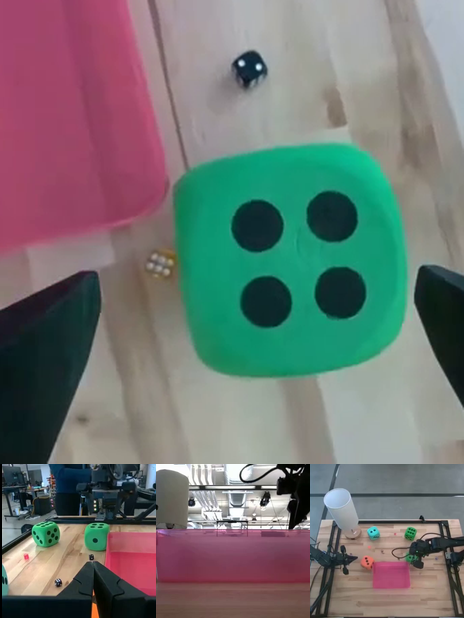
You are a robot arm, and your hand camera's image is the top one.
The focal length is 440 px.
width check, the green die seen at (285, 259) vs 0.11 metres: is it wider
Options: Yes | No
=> No
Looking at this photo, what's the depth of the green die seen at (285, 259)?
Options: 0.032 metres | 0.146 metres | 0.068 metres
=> 0.146 metres
